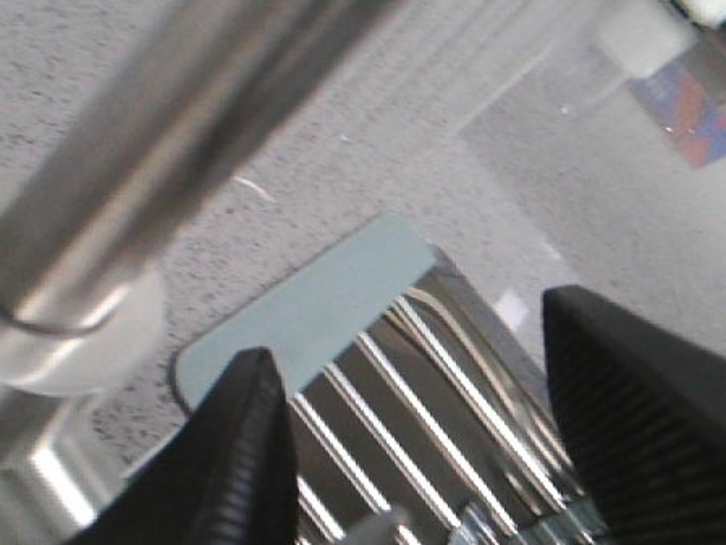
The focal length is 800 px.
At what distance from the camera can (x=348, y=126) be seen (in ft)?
1.46

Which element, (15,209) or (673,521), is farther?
(15,209)

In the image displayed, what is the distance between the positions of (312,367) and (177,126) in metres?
0.21

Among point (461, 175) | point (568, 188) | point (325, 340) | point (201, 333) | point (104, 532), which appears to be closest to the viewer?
point (104, 532)

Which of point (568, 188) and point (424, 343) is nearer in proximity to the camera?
point (424, 343)

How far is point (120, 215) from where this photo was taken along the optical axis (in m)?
0.11

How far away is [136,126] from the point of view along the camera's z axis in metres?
0.10

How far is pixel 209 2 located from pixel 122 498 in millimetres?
58

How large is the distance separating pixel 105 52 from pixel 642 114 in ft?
2.10

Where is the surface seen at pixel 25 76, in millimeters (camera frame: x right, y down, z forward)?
(-122, -71, 284)

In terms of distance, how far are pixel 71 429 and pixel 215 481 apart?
0.05 m

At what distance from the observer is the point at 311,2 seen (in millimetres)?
89

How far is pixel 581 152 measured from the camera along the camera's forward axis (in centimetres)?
65.4

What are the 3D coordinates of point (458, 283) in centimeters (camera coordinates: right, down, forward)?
(5.0, 0.6, 41.9)

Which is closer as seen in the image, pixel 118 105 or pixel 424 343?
pixel 118 105

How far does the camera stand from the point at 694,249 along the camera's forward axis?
27.01 inches

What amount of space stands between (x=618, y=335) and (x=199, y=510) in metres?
0.05

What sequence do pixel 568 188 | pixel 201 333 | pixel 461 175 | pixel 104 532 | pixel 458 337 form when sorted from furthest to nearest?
pixel 568 188 → pixel 461 175 → pixel 458 337 → pixel 201 333 → pixel 104 532

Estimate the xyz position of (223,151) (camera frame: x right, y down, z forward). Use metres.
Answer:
(-0.019, -0.017, 0.109)

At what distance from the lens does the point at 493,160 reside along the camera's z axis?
21.33 inches

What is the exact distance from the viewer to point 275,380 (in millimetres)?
117

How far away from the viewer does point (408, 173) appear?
46.0cm

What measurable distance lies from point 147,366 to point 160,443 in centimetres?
2.8
